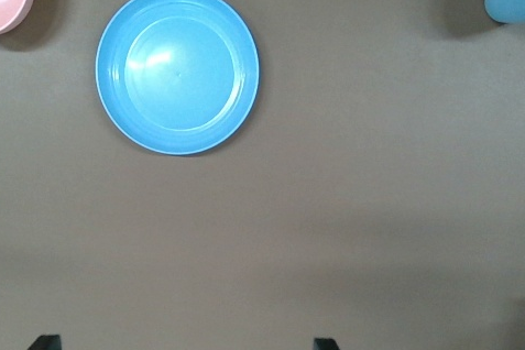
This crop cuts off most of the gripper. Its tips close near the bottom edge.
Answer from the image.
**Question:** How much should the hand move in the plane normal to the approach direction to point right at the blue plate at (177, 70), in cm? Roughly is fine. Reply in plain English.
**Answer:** Move 4 cm to the left and 17 cm up.

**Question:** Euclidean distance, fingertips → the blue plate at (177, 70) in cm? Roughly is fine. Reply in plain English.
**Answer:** roughly 43 cm

